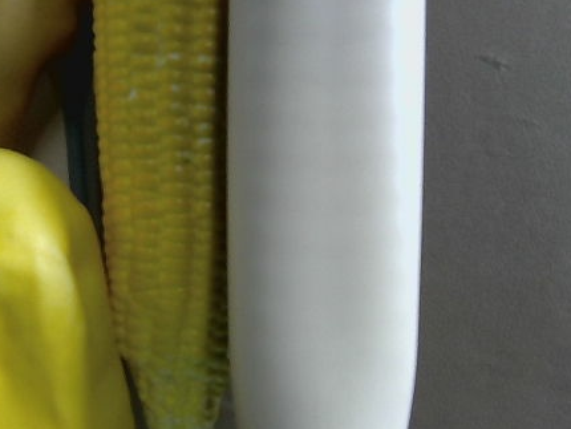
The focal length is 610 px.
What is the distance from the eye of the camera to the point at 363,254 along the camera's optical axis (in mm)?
103

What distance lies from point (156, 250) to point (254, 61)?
0.160ft

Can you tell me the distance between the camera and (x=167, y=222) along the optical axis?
13.2 centimetres

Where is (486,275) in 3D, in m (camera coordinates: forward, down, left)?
(0.190, 0.019, -0.061)

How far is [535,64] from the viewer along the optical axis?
19.1cm

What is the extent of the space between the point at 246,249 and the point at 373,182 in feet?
0.082

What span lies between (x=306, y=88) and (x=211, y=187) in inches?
1.37

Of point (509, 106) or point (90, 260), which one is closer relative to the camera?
point (90, 260)

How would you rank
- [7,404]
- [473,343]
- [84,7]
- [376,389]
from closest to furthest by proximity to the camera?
[376,389], [7,404], [84,7], [473,343]

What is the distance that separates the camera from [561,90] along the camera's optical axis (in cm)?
19.1

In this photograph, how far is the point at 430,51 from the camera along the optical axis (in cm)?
19.2

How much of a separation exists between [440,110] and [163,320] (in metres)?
0.108

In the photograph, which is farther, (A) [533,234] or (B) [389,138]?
(A) [533,234]

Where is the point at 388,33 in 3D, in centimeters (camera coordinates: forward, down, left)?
(10.5, -3.0, -1.7)

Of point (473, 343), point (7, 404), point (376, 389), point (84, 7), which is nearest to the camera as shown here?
point (376, 389)

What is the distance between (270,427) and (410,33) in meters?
0.072

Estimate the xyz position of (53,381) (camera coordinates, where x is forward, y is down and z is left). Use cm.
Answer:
(13.4, 3.8, 5.2)

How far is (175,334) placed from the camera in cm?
13.7

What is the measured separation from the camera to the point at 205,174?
0.421 feet

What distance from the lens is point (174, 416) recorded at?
14.4 centimetres

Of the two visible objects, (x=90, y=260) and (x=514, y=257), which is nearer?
(x=90, y=260)

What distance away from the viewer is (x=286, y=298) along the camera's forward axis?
0.340 ft

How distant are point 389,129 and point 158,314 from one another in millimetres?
67
